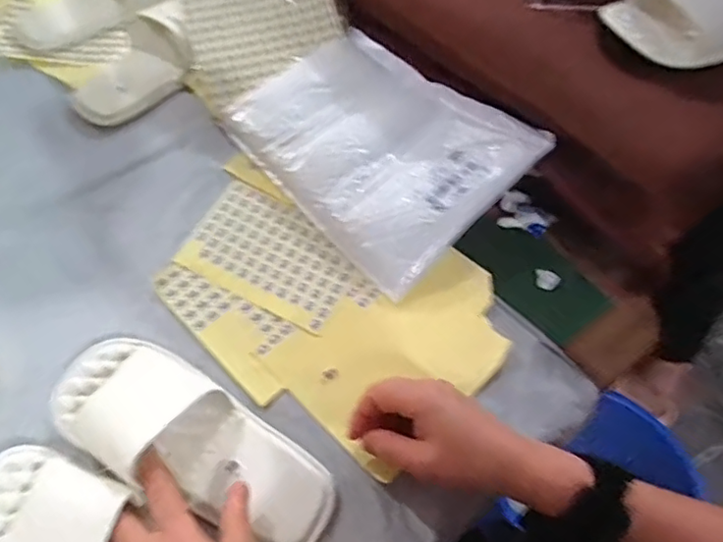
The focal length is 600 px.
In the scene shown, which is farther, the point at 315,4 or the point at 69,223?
the point at 315,4

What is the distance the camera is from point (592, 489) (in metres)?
0.42

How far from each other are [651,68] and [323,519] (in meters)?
0.50

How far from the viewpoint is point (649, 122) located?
0.62m

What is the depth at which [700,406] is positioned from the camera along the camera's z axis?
1.21 meters

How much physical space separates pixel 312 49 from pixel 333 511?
480mm

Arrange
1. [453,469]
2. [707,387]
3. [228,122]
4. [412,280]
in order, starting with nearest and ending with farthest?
1. [453,469]
2. [412,280]
3. [228,122]
4. [707,387]

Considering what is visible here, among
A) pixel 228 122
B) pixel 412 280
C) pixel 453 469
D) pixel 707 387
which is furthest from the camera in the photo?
pixel 707 387

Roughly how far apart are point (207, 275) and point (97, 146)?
199 millimetres

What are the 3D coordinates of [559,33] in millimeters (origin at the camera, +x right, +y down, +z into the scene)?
(191, -234, 610)

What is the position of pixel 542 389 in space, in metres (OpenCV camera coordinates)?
(0.151, 0.101, 0.538)

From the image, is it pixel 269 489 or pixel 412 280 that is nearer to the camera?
pixel 269 489

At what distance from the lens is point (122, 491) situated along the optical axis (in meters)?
0.41

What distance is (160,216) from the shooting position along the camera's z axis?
570mm

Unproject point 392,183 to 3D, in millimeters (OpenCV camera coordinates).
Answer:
(28, -85, 580)

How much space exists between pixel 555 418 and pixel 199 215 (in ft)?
1.22

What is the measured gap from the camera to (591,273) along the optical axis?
60.3 centimetres

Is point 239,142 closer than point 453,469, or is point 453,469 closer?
point 453,469

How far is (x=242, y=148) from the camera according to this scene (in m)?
0.61

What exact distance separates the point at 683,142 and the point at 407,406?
0.41 m

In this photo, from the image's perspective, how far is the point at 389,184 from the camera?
0.58 meters

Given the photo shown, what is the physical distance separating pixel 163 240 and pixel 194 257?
0.131 feet

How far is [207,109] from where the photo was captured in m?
0.62
